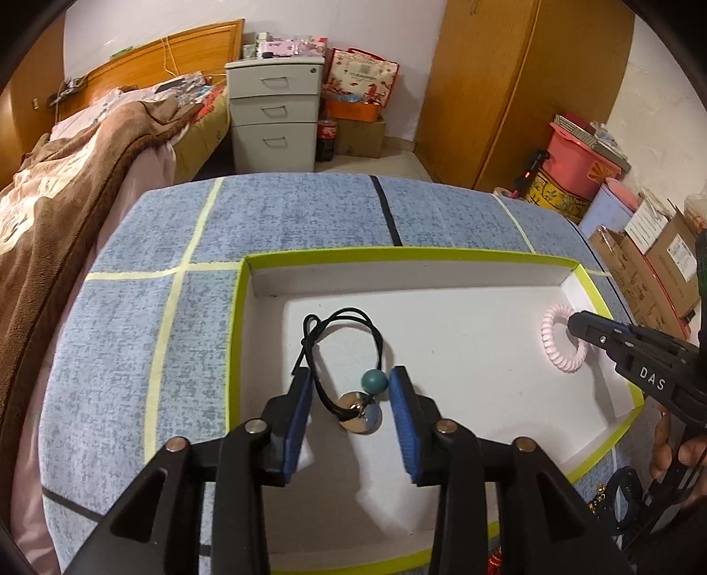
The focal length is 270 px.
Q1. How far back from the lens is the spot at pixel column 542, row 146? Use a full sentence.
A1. Relative to the camera, the spot at pixel column 542, row 146 sits at a depth of 70.3 cm.

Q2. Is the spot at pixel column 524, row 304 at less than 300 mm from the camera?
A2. yes

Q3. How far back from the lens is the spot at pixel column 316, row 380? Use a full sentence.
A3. From the viewpoint of this photo, the spot at pixel column 316, row 380 is 12.5 cm away.

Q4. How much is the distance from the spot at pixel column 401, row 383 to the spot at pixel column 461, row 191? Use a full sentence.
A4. A straight line from the spot at pixel column 401, row 383 to the spot at pixel column 461, row 191 would be 25.0 cm long.

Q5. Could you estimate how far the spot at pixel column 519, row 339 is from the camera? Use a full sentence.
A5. The camera sees the spot at pixel column 519, row 339 at a depth of 16.3 cm.

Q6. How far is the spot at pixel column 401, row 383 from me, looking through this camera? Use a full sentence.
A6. In camera coordinates, the spot at pixel column 401, row 383 has a depth of 10.3 cm.

